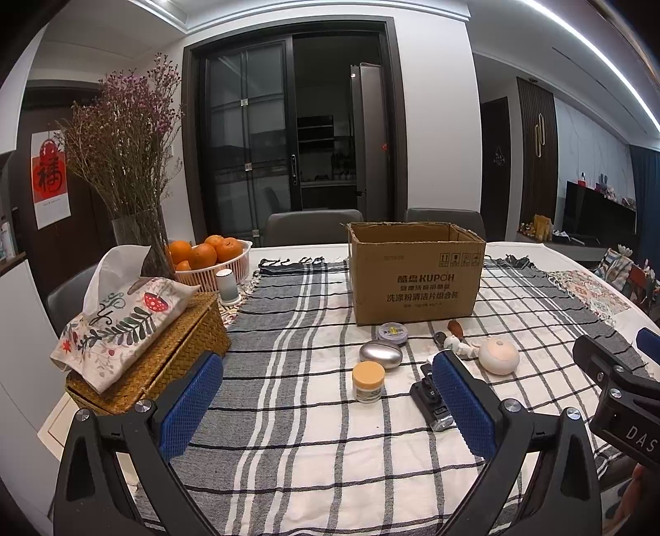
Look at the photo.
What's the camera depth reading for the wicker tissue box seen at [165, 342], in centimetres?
26.5
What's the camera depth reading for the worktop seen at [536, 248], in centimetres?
80.2
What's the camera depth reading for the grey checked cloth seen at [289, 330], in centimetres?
44.1
